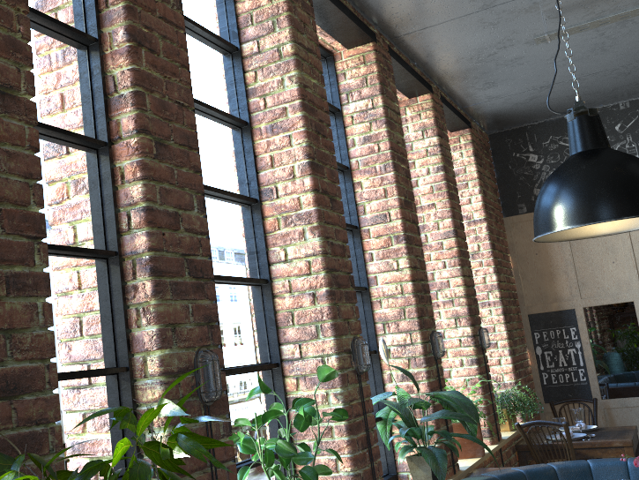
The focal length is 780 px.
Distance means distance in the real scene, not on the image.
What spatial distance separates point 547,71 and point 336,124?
2.16 metres

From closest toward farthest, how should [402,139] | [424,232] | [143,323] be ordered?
[143,323]
[402,139]
[424,232]

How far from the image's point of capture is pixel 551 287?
23.4 ft

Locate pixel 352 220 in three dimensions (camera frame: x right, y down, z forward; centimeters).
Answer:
(18, -11, 441)

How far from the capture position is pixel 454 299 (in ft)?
17.7

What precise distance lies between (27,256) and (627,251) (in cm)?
621

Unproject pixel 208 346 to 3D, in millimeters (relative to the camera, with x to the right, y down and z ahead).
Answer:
(-318, 307, 2225)

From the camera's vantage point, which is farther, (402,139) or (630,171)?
(402,139)

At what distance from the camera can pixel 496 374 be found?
6.47m

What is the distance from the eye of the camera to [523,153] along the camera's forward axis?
7331 millimetres

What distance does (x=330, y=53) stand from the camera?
4507 millimetres

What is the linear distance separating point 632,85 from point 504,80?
1298mm

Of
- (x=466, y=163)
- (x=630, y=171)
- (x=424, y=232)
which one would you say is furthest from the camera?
(x=466, y=163)

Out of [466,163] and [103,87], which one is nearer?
[103,87]

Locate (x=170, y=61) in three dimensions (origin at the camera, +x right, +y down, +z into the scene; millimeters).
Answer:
(-449, -541, 2305)

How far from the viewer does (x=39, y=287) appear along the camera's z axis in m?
1.60

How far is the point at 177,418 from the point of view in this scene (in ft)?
6.54

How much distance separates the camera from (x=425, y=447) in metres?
3.78

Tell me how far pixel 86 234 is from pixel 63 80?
425 millimetres

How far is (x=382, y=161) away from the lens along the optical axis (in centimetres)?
438

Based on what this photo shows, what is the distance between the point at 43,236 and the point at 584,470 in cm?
343

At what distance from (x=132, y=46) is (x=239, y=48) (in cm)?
130

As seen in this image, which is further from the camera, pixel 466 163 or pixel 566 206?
pixel 466 163
